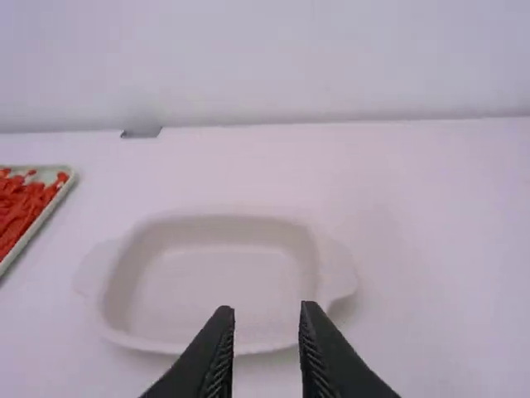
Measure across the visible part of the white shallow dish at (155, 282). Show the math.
True size: about 23.8 cm
Edges: (74, 283), (355, 283)
Size in the image = 355 - 74 = 281 px
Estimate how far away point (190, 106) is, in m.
0.551
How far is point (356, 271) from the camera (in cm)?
31.7
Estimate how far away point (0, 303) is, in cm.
30.6
